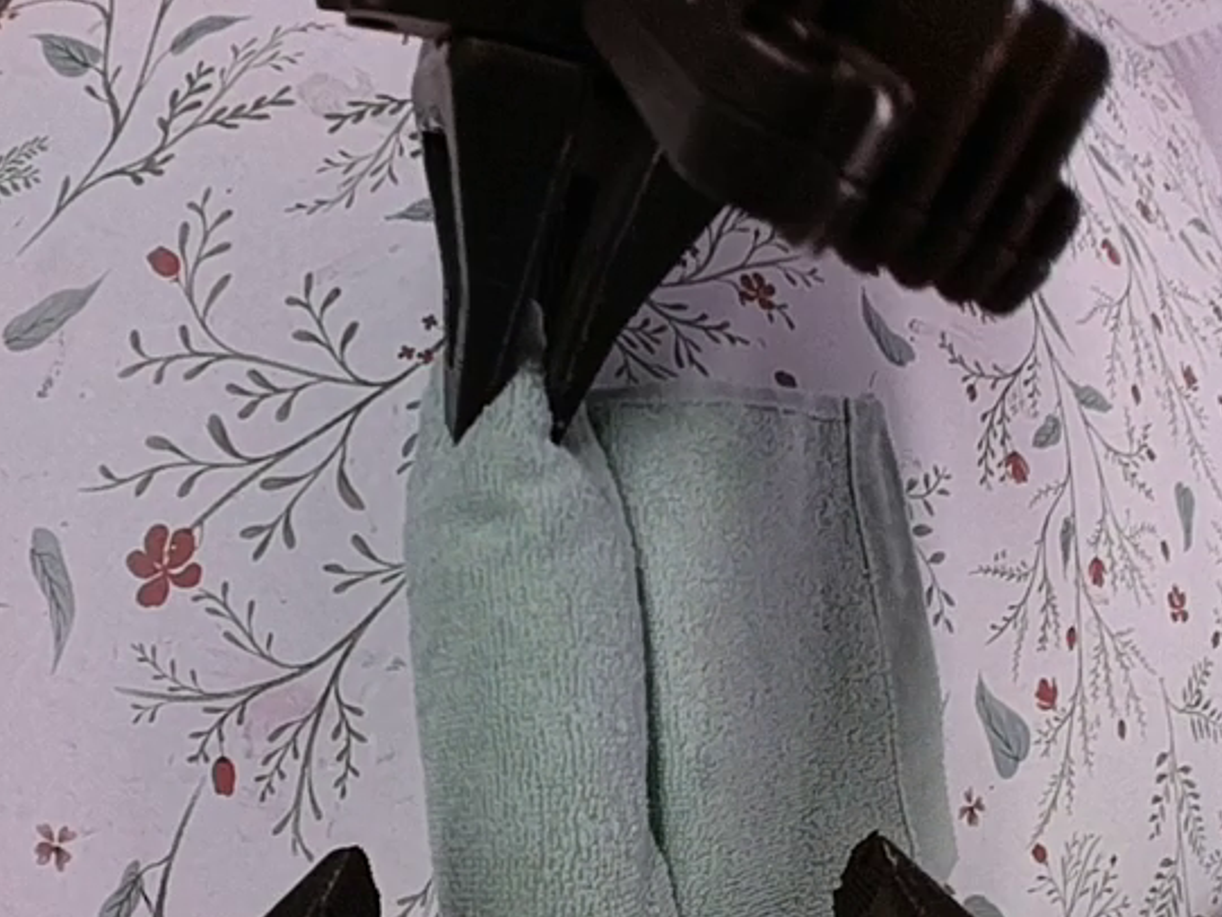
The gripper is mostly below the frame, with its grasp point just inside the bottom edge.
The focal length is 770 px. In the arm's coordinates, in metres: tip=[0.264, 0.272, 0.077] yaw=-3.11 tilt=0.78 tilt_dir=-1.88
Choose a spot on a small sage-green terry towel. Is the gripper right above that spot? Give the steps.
Small sage-green terry towel: at (678, 699)
Where the gripper would land: (564, 857)
Offset right in the picture ≈ 0.033 m
Offset up in the picture ≈ 0.027 m
Picture right, in the arm's axes = (cos(yaw), sin(yaw)) = (cos(-3.11), sin(-3.11)) = (-1.000, -0.032)
Picture up, in the arm's axes = (-sin(yaw), cos(yaw)) = (0.032, -1.000)
Move = offset right · picture right + offset up · picture up = 0.033 · (-1.000, -0.032) + 0.027 · (0.032, -1.000) = (-0.032, -0.028) m
New position = tip + move = (0.264, 0.272) + (-0.032, -0.028) = (0.232, 0.244) m
Distance to move = √((-0.032)² + (-0.028)²) = 0.043 m
Lined up (within 0.02 m)? 0.043 ≥ 0.02, so no
